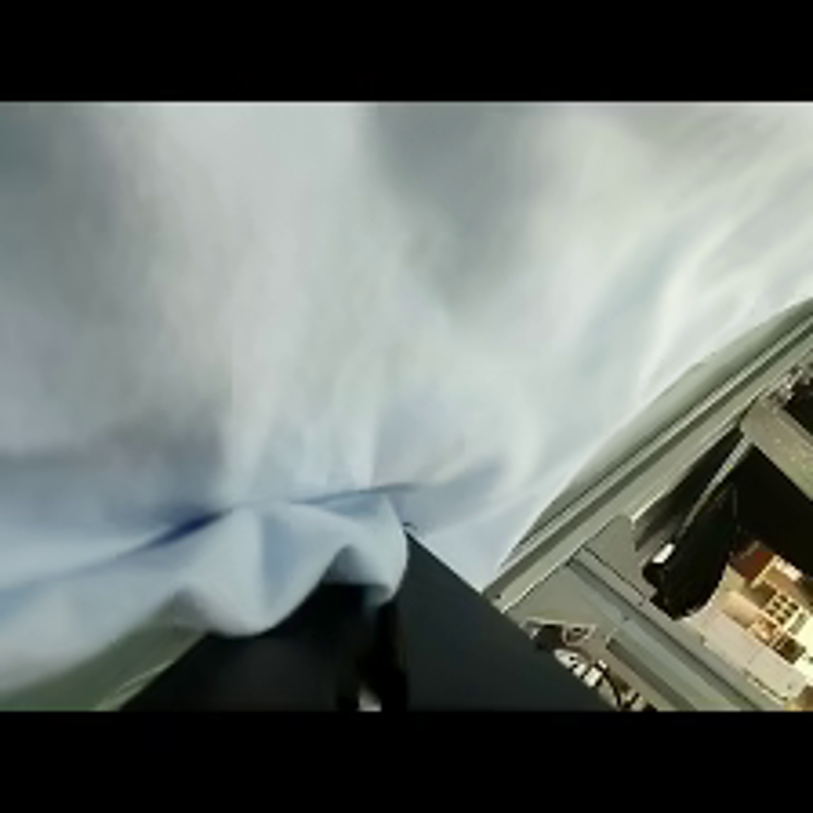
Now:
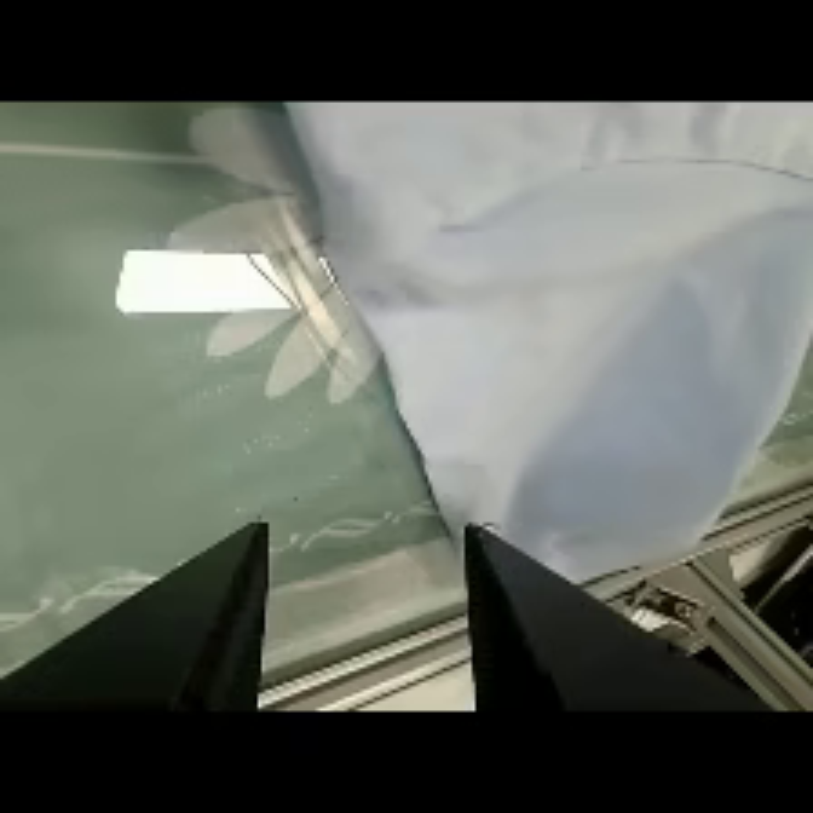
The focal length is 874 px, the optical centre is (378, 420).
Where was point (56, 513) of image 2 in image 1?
out of view
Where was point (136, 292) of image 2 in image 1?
out of view
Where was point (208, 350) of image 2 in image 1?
out of view
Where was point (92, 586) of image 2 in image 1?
out of view
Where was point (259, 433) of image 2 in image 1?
out of view
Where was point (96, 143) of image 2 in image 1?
out of view
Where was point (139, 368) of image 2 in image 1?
out of view
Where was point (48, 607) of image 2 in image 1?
out of view
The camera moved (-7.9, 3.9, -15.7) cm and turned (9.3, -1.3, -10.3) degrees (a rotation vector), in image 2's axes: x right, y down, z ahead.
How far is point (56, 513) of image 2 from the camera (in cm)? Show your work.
Match in image 1: out of view, so can't triangulate
Depth by eye ≈ 19.3 cm
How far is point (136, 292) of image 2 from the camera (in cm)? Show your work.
Match in image 1: out of view, so can't triangulate
Depth by eye ≈ 16.7 cm
